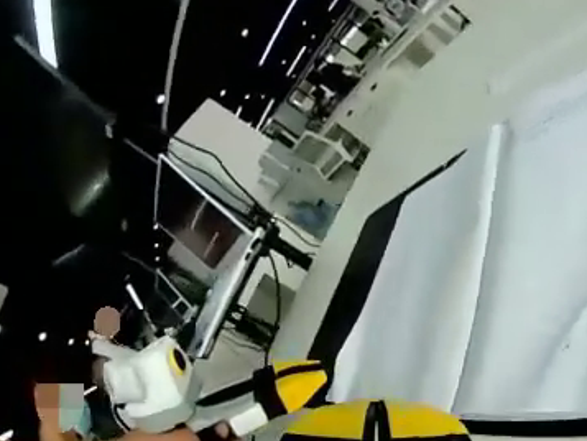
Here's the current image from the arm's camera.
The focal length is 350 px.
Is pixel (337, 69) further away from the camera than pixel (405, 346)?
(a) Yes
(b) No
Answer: a
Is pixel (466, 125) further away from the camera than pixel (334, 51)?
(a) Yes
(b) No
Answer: b
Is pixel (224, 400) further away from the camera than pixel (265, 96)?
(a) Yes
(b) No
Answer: b
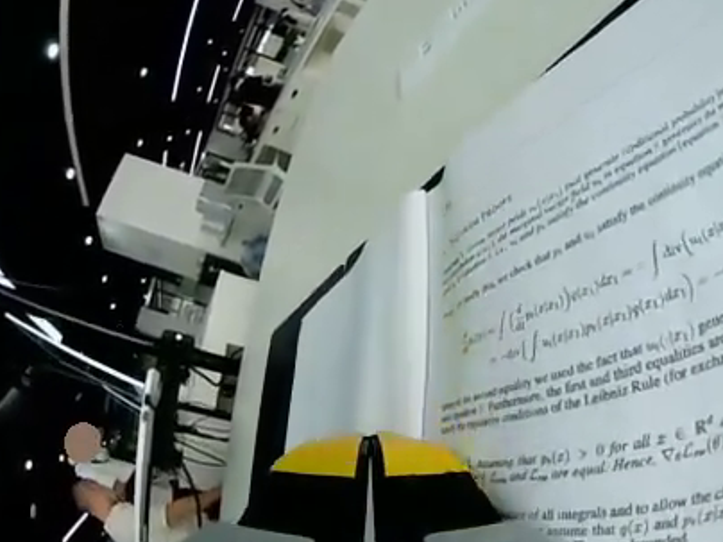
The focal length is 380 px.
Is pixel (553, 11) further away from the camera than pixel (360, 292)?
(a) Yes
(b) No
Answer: b
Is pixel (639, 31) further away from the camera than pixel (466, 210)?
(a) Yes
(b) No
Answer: b
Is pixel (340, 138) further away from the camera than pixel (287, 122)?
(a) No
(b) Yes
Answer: a
